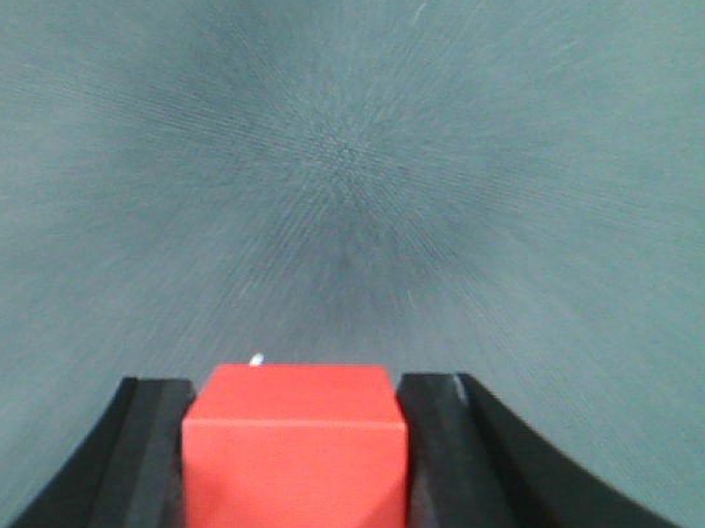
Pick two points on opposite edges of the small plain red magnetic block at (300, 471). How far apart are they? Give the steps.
Physical span ≈ 3.3 cm
Opposite edges: (184, 471), (406, 471)
Span in pixels = 406 - 184 = 222 px
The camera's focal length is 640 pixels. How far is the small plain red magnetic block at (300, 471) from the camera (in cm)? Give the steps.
Distance from the camera = focal length · physical span / span in pixels = 640 · 3.3 / 222 = 9.5 cm
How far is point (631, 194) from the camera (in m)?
0.196
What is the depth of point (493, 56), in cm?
20.0
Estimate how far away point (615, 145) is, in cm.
19.8
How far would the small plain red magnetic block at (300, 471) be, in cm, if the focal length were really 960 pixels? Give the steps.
Distance from the camera = focal length · physical span / span in pixels = 960 · 3.3 / 222 = 14.3 cm
